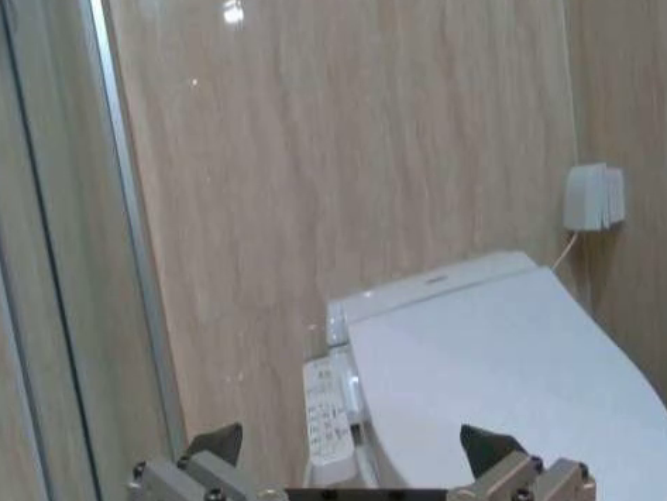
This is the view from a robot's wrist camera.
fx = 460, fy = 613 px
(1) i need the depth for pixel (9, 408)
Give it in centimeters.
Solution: Depth: 102.6 cm.
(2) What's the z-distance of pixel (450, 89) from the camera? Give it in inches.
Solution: 45.3 in from the camera.
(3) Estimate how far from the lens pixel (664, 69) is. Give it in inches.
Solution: The depth is 35.9 in.
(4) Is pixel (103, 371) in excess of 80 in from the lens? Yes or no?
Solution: no
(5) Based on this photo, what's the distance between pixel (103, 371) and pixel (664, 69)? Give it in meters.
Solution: 1.291 m or so.
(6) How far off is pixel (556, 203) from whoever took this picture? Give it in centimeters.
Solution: Pixel (556, 203) sits about 118.9 cm away.
